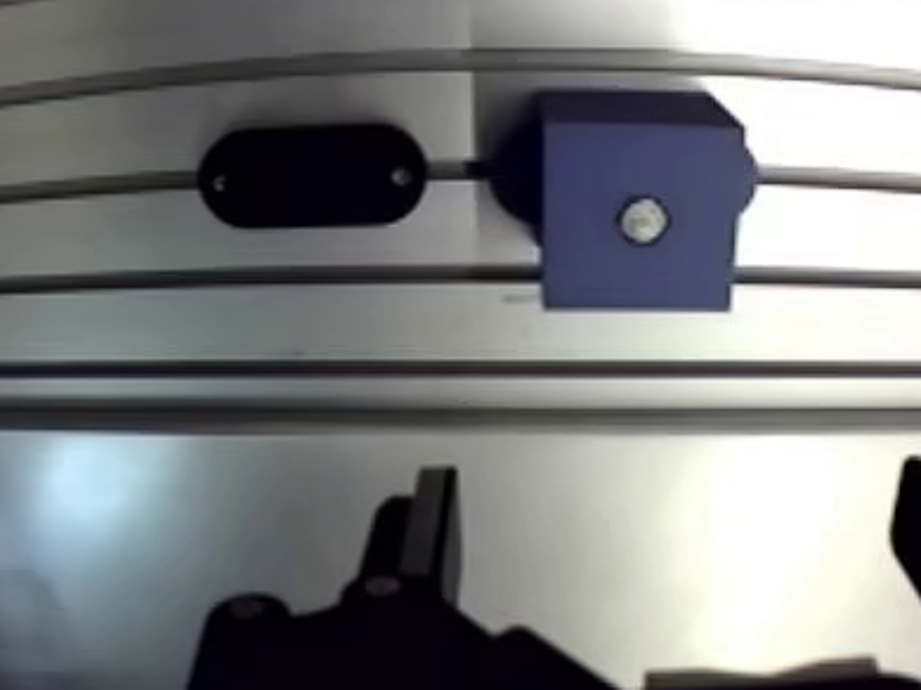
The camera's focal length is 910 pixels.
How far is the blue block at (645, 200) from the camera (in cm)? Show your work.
Real size ≈ 8.0 cm
Edges: (537, 200), (749, 200)
Apparent size = 749 - 537 = 212 px
Depth = focal length × real size / apparent size = 910 × 8.0 / 212 = 34.3 cm
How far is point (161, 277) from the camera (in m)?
0.426
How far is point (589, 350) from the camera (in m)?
0.440
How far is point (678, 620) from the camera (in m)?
0.517
